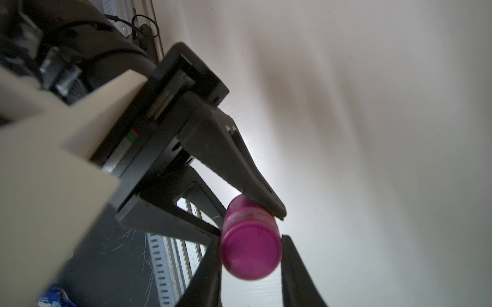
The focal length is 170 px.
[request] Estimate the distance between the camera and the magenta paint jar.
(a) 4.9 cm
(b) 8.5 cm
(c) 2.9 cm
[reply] b
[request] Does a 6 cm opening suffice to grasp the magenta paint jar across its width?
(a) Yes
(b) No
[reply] a
